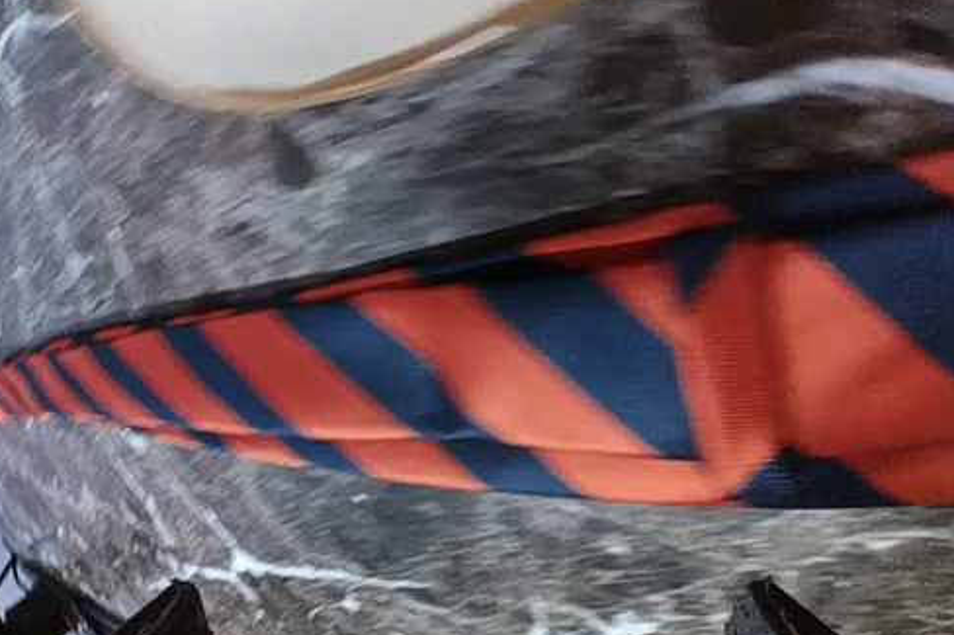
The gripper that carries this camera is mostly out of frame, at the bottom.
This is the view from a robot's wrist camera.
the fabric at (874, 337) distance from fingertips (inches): 2.9
